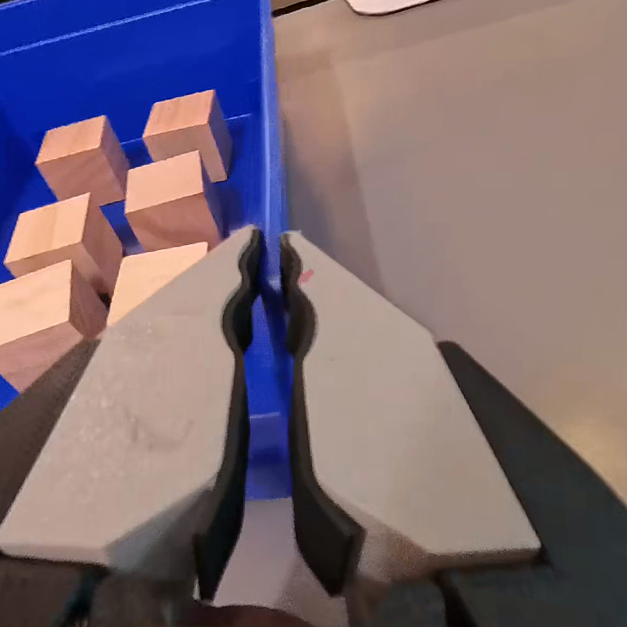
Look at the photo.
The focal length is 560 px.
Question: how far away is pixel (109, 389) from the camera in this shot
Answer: 3.3 in.

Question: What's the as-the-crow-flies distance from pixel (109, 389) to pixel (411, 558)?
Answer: Estimated: 1.9 in.

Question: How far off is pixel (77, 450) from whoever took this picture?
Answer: Roughly 2.9 in.

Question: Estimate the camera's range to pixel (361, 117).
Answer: About 13.8 in.

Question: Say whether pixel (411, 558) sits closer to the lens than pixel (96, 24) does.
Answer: yes

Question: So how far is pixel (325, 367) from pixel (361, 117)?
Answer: roughly 11.5 in

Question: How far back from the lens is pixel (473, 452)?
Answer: Around 3.1 in.

